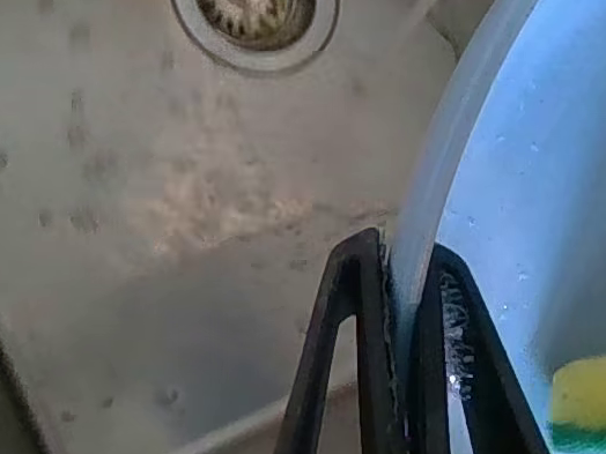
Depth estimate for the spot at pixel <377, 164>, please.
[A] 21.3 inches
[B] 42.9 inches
A
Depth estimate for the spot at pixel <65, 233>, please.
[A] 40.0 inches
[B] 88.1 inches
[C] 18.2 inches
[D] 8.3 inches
C
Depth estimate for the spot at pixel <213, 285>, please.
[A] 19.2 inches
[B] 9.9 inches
A
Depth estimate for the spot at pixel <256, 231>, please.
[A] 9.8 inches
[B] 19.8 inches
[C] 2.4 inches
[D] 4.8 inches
B
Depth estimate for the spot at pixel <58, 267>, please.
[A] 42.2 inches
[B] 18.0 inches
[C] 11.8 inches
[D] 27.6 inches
B
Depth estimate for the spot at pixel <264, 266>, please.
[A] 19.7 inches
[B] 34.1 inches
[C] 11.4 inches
A
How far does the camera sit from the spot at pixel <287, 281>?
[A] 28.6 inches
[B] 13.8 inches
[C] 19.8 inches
C
